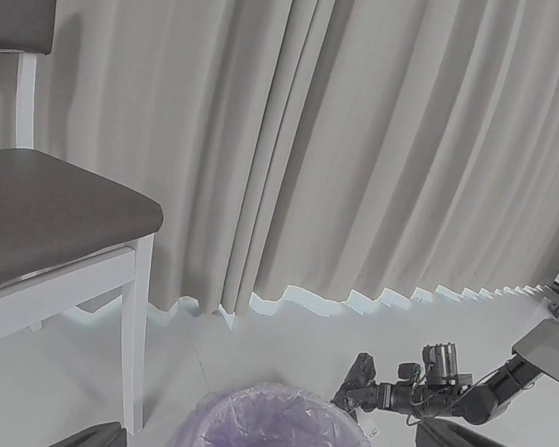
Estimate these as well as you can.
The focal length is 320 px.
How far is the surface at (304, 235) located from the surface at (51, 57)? 795 millimetres
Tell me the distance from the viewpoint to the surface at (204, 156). 752 millimetres
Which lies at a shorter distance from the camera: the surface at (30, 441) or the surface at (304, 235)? the surface at (30, 441)
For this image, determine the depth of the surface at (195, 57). 600 millimetres
